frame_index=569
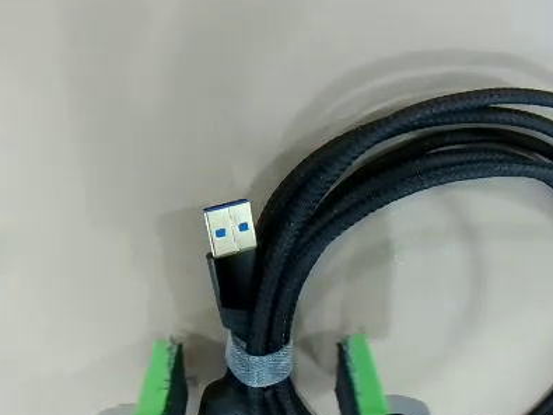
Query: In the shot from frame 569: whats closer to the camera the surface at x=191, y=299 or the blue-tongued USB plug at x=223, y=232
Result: blue-tongued USB plug at x=223, y=232
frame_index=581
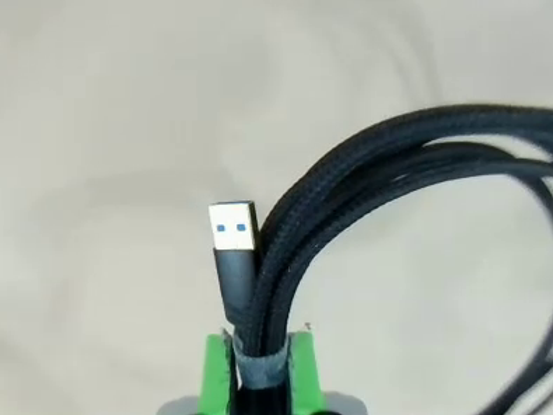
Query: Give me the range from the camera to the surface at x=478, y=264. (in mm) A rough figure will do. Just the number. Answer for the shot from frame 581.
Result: 308
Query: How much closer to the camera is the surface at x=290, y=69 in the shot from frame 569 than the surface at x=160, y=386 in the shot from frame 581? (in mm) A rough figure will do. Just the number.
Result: 190
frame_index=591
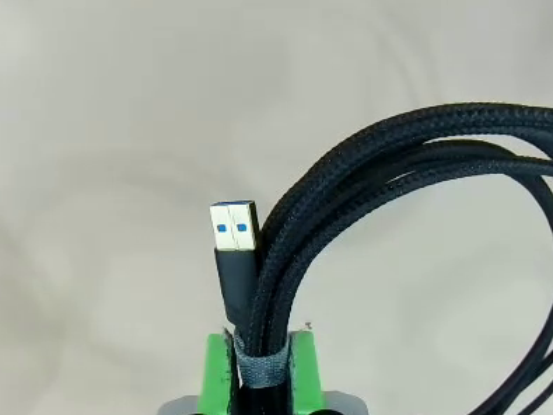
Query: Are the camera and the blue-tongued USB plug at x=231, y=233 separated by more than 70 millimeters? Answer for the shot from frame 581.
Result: Yes
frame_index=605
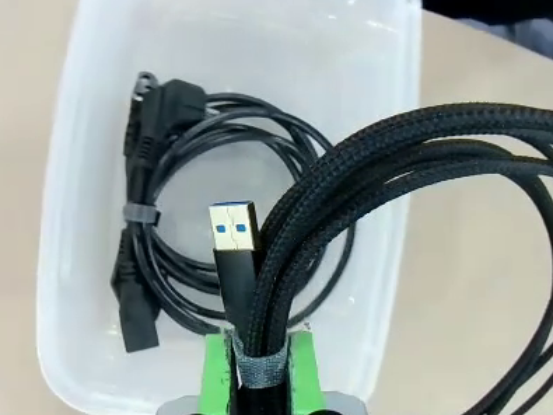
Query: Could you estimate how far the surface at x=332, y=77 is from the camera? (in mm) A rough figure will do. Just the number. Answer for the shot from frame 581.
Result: 282
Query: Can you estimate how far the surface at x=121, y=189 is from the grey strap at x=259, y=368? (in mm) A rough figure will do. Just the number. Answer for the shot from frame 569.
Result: 62
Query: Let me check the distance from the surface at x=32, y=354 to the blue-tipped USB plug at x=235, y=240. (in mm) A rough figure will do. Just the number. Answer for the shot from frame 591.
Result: 266
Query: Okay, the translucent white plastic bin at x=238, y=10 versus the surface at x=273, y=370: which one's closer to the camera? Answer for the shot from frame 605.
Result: surface at x=273, y=370
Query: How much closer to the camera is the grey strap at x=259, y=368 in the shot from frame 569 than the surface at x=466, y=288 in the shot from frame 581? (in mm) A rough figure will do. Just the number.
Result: 180
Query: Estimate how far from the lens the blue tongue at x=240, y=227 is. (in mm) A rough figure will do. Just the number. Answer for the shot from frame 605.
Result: 131
